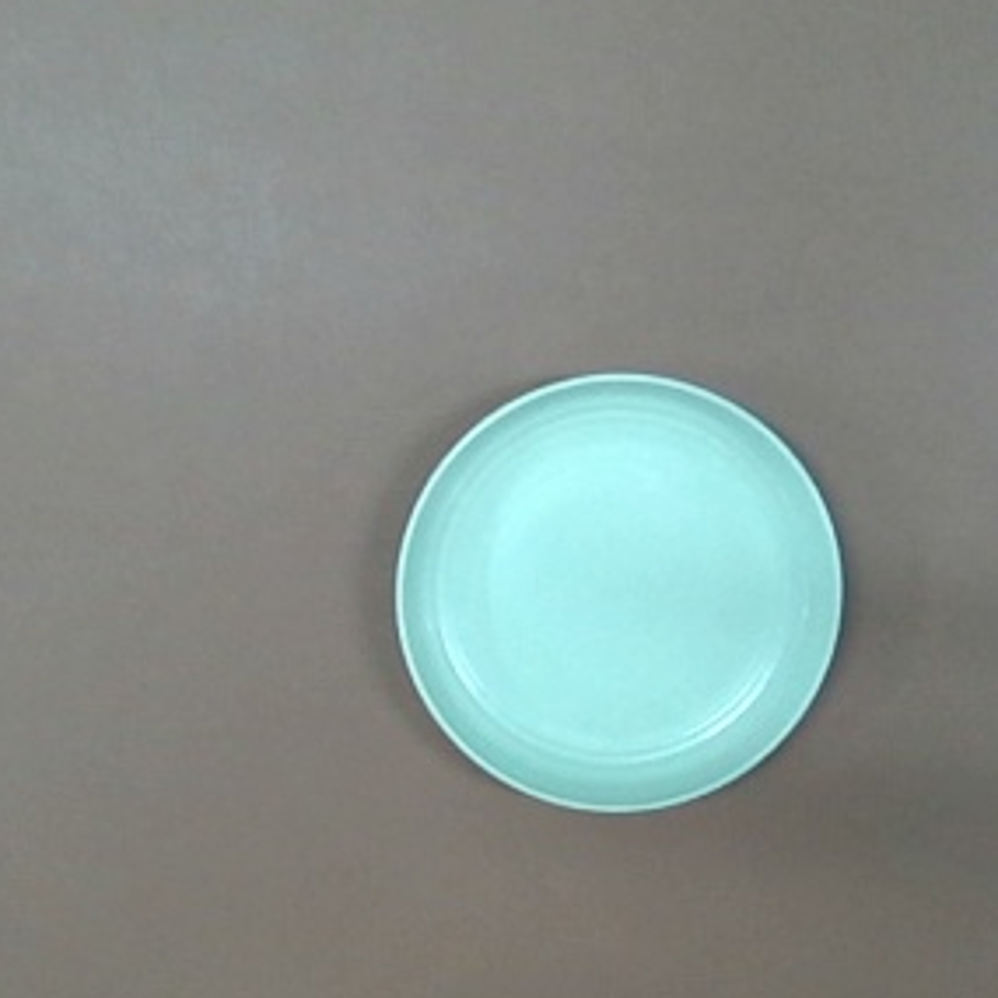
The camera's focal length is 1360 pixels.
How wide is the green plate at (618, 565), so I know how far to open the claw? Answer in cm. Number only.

20.0

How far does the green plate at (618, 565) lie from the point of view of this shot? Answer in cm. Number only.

63.0

